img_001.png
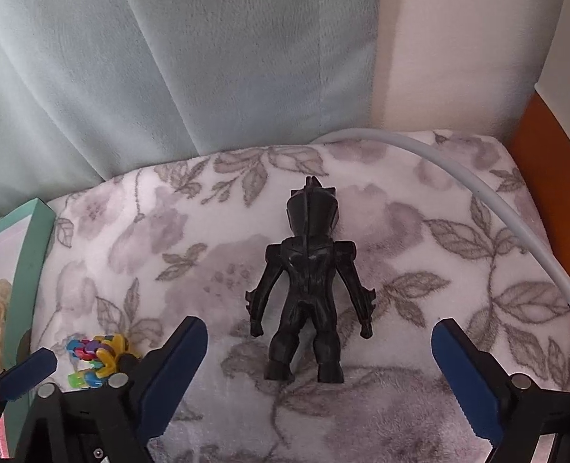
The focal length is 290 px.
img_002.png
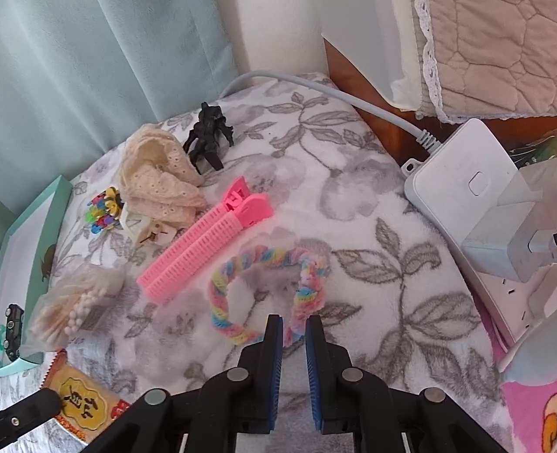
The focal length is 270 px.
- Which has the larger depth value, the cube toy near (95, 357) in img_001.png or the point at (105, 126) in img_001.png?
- the point at (105, 126) in img_001.png
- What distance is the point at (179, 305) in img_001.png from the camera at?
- 6.3 inches
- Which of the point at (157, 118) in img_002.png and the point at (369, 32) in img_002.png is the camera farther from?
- the point at (157, 118) in img_002.png
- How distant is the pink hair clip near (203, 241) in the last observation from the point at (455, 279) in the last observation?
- 6.4 inches
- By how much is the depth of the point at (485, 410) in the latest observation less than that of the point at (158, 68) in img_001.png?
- 2.1 inches
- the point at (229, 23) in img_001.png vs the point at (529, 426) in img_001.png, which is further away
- the point at (229, 23) in img_001.png
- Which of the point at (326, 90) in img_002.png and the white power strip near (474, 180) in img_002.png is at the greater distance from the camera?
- the point at (326, 90) in img_002.png
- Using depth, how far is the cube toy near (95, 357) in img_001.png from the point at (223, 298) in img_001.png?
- 3.2 inches
